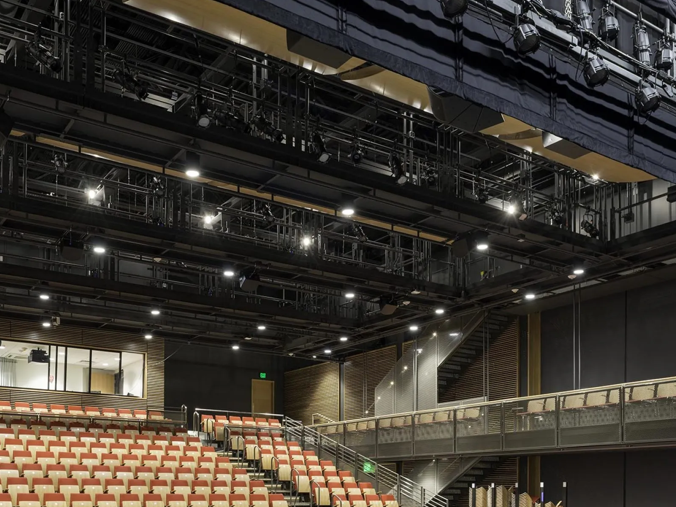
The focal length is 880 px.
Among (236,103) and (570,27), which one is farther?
(236,103)

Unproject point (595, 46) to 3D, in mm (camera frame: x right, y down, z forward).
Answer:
(2399, -1934, 8445)

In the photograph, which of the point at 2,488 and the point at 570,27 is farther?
the point at 2,488

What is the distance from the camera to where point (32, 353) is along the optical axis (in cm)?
2357

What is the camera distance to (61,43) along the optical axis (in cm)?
1220

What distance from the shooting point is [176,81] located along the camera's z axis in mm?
13928

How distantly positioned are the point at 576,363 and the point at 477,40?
14276 millimetres

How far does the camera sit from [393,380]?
25006 mm

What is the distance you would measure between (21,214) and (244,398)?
50.8 ft

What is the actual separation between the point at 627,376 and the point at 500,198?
5.21m

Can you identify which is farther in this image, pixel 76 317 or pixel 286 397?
pixel 286 397

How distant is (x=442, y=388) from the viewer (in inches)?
921

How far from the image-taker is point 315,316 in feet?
71.4

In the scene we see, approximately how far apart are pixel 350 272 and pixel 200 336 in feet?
27.8

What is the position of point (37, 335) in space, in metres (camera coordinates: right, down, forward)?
(-8.23, 2.25, 23.67)

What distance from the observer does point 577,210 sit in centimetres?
1808

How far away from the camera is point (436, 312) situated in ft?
69.5

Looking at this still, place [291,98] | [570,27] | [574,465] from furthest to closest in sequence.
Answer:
1. [574,465]
2. [291,98]
3. [570,27]

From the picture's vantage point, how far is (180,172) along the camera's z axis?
41.7 ft

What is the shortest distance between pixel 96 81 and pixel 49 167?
2.00 metres

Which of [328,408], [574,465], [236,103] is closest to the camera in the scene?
[236,103]

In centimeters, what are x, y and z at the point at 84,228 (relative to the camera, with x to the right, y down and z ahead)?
(-446, -43, 1526)

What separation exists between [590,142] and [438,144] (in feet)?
20.8
